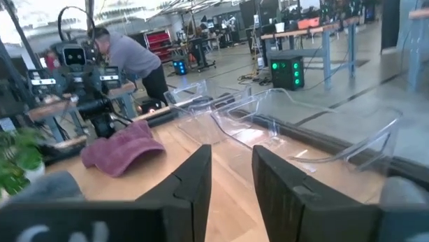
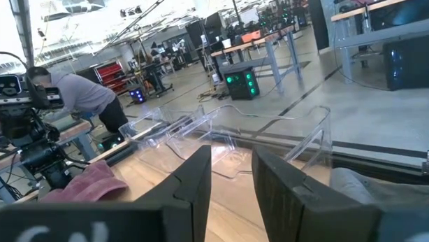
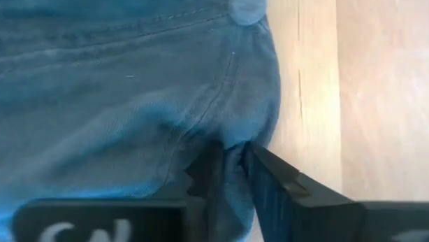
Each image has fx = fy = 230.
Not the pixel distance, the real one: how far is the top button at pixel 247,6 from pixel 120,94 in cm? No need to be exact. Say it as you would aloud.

seven centimetres

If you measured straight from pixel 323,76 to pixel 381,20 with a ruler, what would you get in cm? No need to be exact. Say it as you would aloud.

three centimetres

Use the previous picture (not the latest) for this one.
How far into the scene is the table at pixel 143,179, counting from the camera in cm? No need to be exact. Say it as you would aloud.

fifty-five centimetres

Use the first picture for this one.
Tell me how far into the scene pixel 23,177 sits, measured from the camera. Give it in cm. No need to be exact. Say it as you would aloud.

fifty-two centimetres

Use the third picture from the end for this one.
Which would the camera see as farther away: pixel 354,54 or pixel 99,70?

pixel 354,54

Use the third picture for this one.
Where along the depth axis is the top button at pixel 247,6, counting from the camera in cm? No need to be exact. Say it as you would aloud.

ten centimetres

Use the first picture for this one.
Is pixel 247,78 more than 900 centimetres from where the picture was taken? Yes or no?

no

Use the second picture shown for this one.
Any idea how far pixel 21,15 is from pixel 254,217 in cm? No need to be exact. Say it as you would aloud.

five hundred eighteen centimetres

